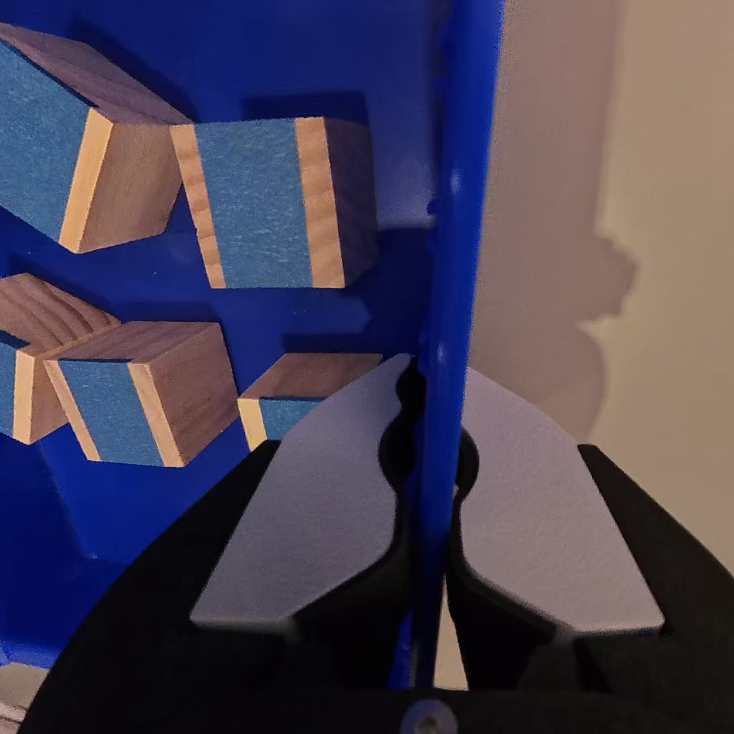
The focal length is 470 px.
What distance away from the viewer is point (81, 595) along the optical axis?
0.814 ft

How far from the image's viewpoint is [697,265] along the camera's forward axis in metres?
0.136

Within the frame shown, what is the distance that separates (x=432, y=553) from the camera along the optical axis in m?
0.081

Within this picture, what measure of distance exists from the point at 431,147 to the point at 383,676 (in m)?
0.154

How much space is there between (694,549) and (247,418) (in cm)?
12.5

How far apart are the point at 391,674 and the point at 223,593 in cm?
9.7

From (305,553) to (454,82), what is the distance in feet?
0.226

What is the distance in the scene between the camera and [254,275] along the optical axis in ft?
0.437

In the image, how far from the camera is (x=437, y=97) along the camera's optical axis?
0.138 metres

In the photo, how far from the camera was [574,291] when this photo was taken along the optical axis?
0.150m

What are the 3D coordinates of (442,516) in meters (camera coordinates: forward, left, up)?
(0.078, -0.013, -0.026)

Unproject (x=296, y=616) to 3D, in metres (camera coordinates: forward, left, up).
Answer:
(0.062, 0.009, -0.034)

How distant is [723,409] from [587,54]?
121 mm

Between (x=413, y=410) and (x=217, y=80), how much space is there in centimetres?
11.4

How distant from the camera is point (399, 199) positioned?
150mm

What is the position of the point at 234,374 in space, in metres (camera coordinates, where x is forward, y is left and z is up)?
(0.190, 0.049, -0.004)

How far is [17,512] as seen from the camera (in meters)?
0.235

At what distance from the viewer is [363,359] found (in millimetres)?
169
